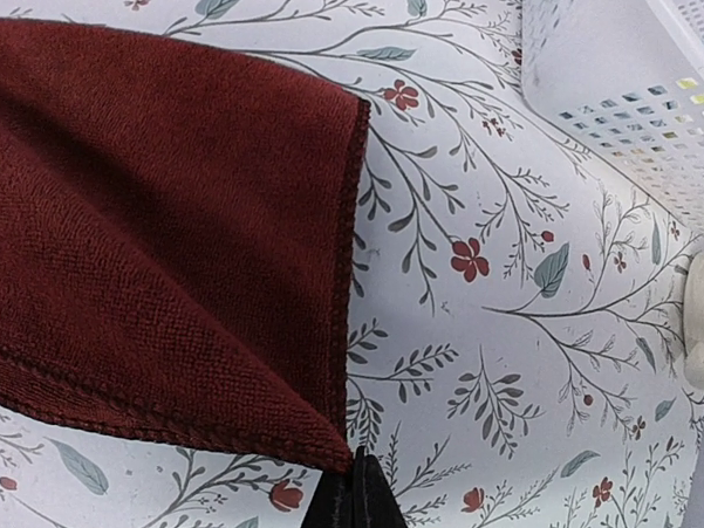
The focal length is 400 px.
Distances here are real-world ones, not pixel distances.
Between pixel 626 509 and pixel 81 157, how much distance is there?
13.12 inches

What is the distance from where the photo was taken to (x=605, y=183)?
197mm

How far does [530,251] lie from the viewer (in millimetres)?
170

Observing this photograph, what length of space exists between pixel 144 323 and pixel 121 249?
2.2cm

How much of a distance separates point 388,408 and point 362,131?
102mm

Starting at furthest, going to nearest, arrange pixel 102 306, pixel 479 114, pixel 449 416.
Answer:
pixel 479 114 → pixel 449 416 → pixel 102 306

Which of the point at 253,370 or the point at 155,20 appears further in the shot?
the point at 155,20

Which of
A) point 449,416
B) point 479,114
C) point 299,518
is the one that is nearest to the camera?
point 299,518

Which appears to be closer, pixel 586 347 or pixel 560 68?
pixel 560 68

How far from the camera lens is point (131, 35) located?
120 millimetres

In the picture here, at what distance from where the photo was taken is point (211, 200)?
12.4 cm

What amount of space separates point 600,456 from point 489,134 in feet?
0.59

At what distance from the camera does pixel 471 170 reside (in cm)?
16.5

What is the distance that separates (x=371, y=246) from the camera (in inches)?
5.76

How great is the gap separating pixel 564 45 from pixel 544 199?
0.07 meters

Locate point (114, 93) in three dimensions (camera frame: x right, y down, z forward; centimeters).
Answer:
(-8.5, -6.1, 11.6)

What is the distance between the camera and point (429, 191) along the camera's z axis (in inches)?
6.19

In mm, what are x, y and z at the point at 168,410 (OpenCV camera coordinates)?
(-48, 39, 93)

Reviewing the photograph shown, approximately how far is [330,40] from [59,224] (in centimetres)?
12.9

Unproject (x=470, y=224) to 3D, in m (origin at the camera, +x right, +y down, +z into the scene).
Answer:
(0.049, -0.017, 0.161)

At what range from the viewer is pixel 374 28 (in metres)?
0.16

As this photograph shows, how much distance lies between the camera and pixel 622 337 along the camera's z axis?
7.31 inches

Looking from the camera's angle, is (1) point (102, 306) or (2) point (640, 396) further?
(2) point (640, 396)
